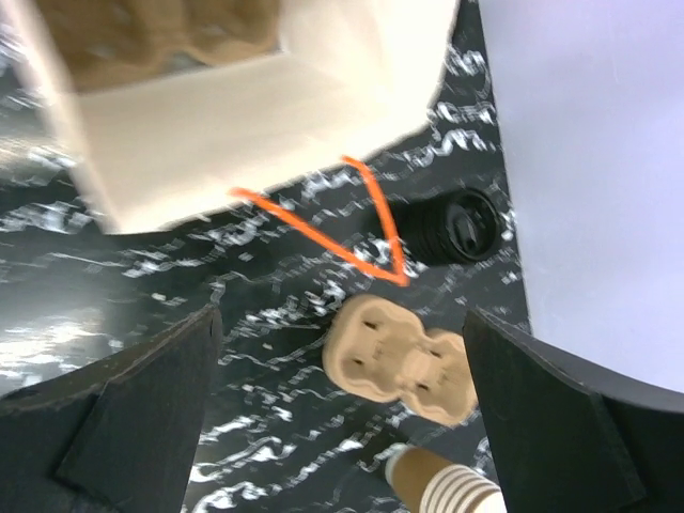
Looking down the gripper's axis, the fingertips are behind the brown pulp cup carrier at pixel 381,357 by 152 millimeters.
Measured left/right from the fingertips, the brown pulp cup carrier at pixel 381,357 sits 44 millimeters to the right.
